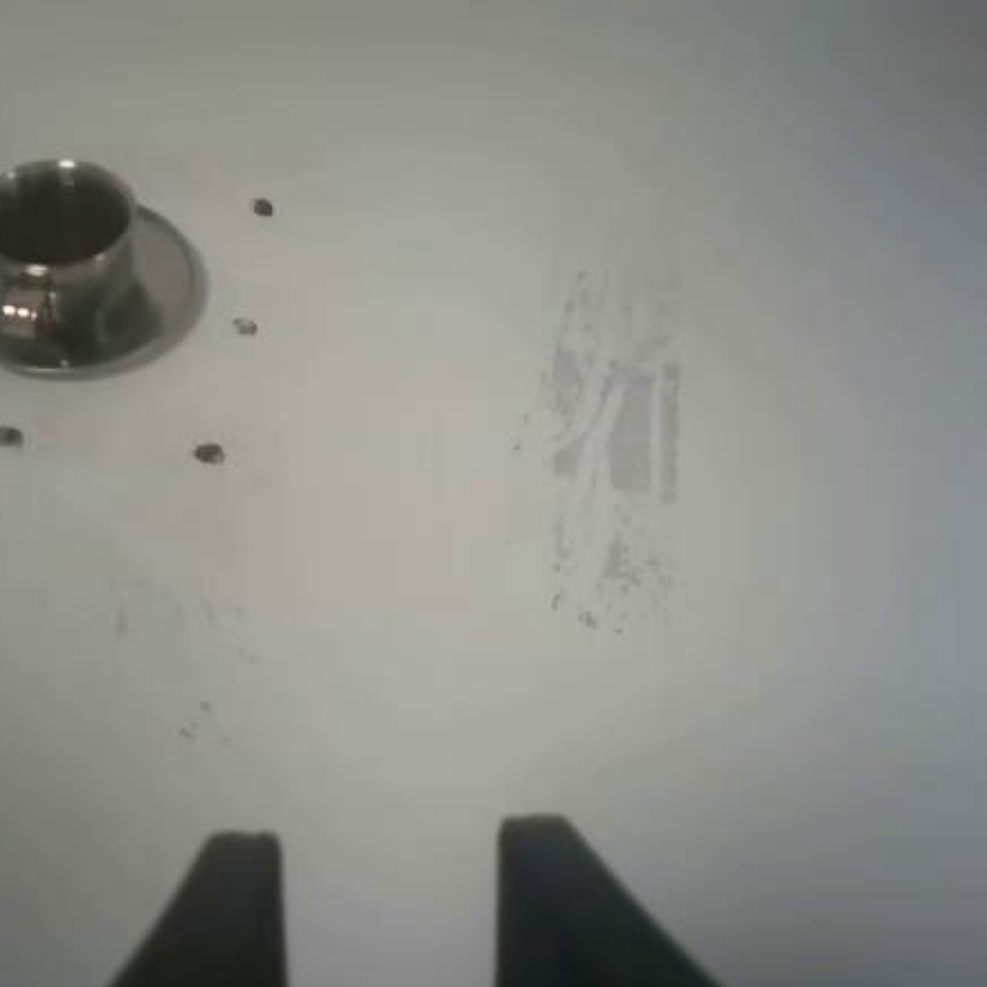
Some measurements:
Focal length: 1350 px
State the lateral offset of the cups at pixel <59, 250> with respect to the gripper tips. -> 95 millimetres to the left, approximately.
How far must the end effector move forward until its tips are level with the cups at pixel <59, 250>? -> About 383 millimetres along the axis.
